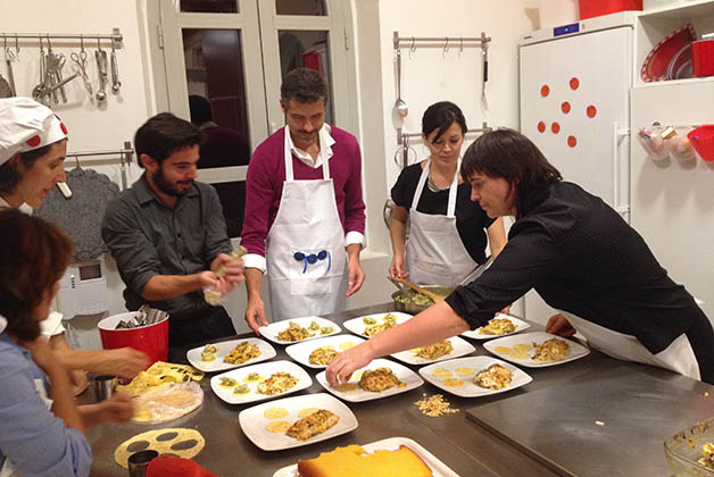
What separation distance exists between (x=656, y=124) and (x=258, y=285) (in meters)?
2.35

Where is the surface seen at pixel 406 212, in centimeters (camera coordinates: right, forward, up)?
(24, 289, 12)

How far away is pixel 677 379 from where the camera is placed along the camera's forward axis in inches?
64.9

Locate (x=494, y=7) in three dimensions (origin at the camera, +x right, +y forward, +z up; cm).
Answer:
(95, 413, 160)

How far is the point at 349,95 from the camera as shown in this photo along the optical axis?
4.00 metres

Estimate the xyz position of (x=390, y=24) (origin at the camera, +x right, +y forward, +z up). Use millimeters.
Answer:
(213, 3789, 1358)

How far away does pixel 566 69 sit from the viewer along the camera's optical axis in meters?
3.77

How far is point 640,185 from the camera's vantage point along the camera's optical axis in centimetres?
344

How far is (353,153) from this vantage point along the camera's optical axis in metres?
2.74

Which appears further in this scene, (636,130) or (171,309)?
(636,130)

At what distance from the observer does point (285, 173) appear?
2.60m

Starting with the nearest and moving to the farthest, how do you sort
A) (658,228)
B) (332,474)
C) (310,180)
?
(332,474)
(310,180)
(658,228)

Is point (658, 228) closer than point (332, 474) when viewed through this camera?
No

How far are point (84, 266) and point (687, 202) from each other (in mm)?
3200

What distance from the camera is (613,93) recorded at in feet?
11.5

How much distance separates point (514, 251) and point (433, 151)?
1139 mm

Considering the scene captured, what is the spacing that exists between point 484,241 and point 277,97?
1781 mm

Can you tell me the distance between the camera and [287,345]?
2111 mm

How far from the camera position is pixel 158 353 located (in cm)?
191

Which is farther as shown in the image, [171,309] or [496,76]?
[496,76]

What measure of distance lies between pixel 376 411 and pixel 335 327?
0.69 m

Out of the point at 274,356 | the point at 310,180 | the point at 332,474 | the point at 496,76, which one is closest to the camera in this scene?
the point at 332,474

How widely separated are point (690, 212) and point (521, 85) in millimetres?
1503
